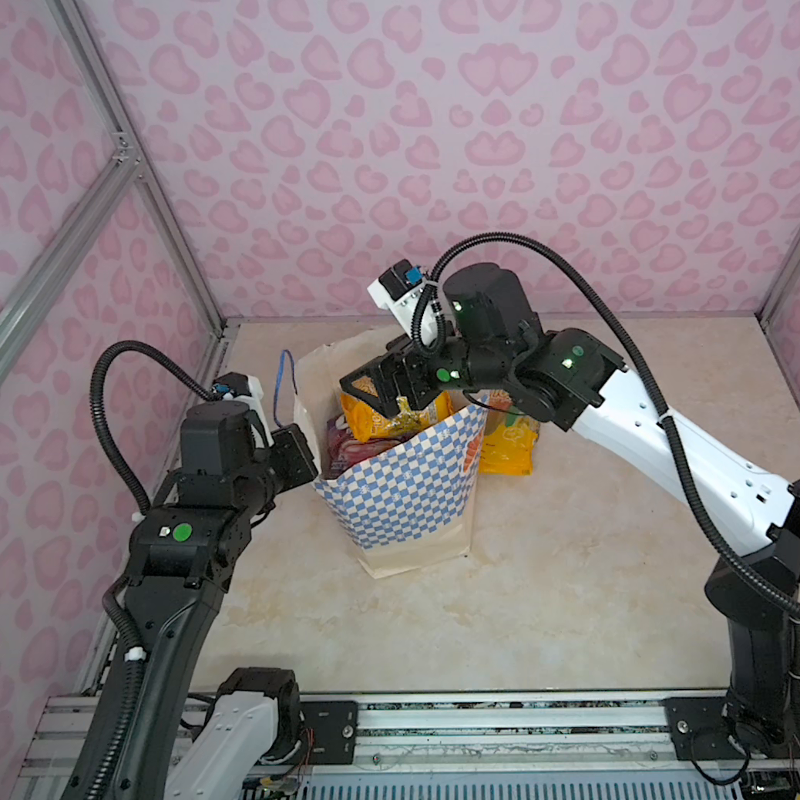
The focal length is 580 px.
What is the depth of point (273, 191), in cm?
103.2
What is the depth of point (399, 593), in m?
0.87
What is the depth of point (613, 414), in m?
0.49
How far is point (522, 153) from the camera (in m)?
0.99
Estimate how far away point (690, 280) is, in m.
1.20
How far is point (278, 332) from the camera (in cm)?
121.2
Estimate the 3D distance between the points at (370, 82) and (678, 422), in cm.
71.7
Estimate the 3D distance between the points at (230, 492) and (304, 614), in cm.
40.9
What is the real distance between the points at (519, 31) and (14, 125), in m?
0.69
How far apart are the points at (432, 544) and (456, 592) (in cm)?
10.6
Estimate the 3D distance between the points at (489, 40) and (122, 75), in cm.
55.3
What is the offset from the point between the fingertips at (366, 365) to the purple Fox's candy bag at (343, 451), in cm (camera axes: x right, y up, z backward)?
-6.7, -12.8, -19.2
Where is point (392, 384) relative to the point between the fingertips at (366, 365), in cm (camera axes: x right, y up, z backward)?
4.1, -1.9, 8.4
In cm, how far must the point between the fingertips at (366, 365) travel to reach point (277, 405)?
11.7
